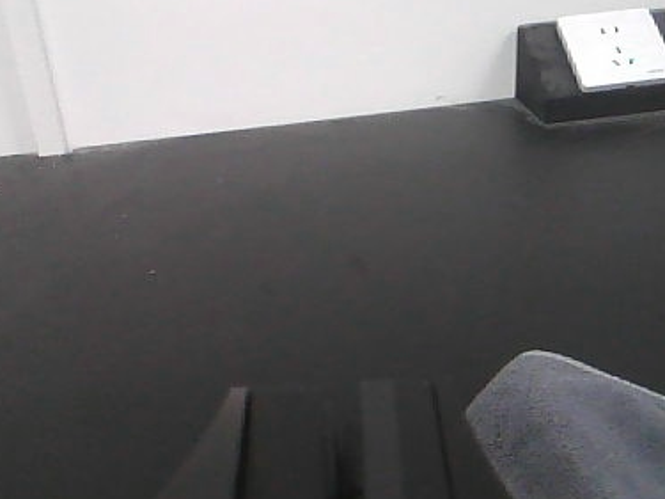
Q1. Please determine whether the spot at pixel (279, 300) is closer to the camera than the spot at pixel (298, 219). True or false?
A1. True

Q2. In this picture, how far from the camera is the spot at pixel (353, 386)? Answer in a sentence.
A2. The estimated depth of the spot at pixel (353, 386) from the camera is 0.433 m.

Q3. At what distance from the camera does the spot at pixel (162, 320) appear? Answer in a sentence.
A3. The picture puts the spot at pixel (162, 320) at a depth of 0.508 m.

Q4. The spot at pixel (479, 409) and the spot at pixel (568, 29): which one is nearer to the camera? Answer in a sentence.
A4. Comparing the spot at pixel (479, 409) and the spot at pixel (568, 29), the smaller distance from the camera belongs to the spot at pixel (479, 409).

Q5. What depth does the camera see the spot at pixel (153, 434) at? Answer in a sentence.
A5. The range from the camera to the spot at pixel (153, 434) is 0.412 m.

